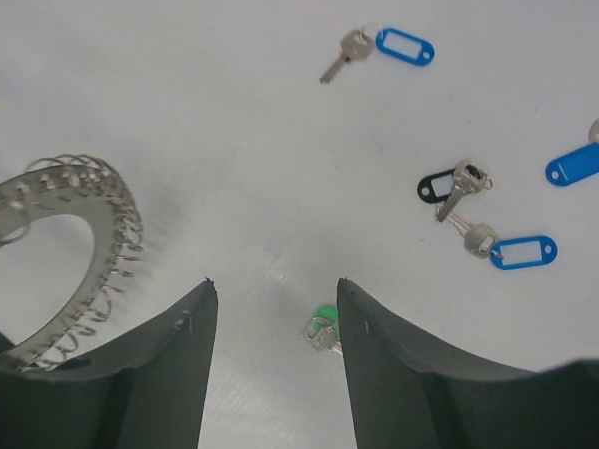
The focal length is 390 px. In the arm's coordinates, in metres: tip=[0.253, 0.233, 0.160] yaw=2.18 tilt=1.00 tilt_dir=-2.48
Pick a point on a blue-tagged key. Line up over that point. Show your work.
Blue-tagged key: pixel (537, 250)
Going straight down, the gripper lands at: (293, 288)
Offset right in the image ≈ 0.181 m
Offset up in the image ≈ 0.029 m
Image right, in the arm's axes = (cos(yaw), sin(yaw)) = (cos(2.18), sin(2.18)) = (-0.572, 0.820)
Image up, in the arm's axes = (-sin(yaw), cos(yaw)) = (-0.820, -0.572)
Move = offset right × image right + offset up × image up = 0.181 × (-0.572, 0.820) + 0.029 × (-0.820, -0.572) = (-0.127, 0.132) m
Target = tip + move = (0.253, 0.233) + (-0.127, 0.132) = (0.126, 0.365) m
Distance to move = √((-0.127)² + 0.132²) = 0.183 m
Lined up before the move (within 0.02 m)? 0.183 ≥ 0.02, so no
